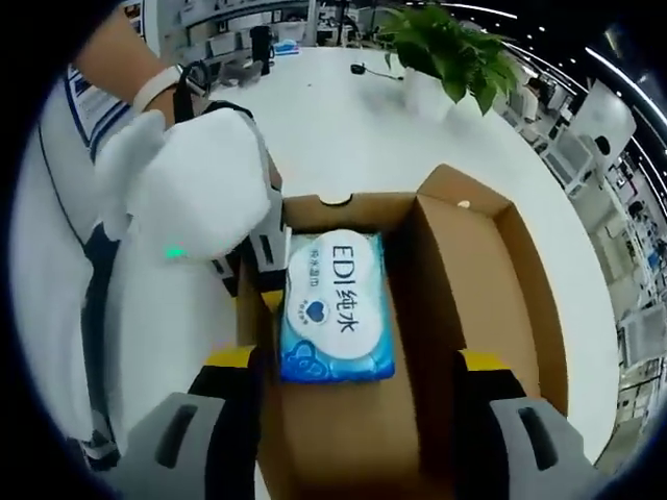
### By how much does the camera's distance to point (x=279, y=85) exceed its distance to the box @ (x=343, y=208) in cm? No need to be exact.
32

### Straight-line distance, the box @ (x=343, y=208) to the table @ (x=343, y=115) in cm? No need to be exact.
35

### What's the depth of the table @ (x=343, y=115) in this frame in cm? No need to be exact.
42

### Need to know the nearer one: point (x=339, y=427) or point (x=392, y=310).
point (x=339, y=427)

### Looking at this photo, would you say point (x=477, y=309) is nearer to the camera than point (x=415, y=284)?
Yes.

